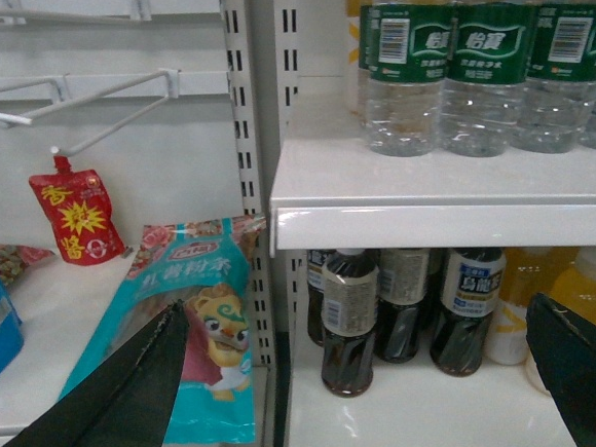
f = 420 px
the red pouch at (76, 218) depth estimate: 63.3 centimeters
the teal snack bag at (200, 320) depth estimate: 47.4 centimeters
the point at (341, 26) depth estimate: 55.1 centimeters
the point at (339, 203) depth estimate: 29.1 centimeters
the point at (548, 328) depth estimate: 9.0 centimeters
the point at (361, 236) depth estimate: 28.7 centimeters
